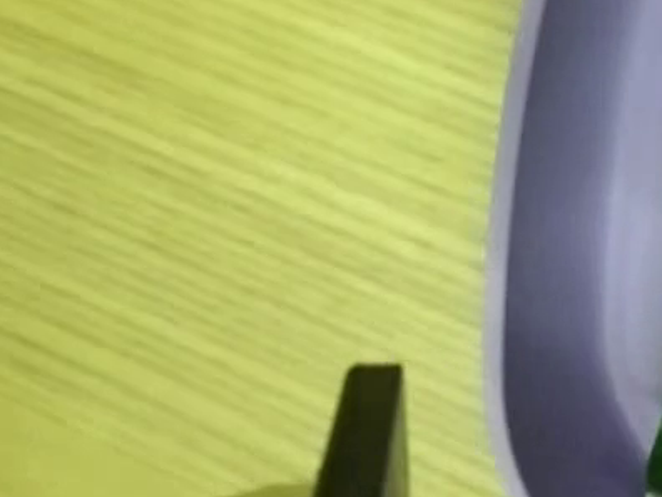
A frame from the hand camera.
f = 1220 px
what depth is point (468, 141) at
I need it in cm. Roughly is fine. Answer in JSON.
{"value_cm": 22}
distance from camera to point (560, 129)? I need it in cm. Roughly is fine. Answer in JSON.
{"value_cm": 20}
Is the camera closer to point (504, 469) than to point (346, 337)? Answer in JSON.
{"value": true}
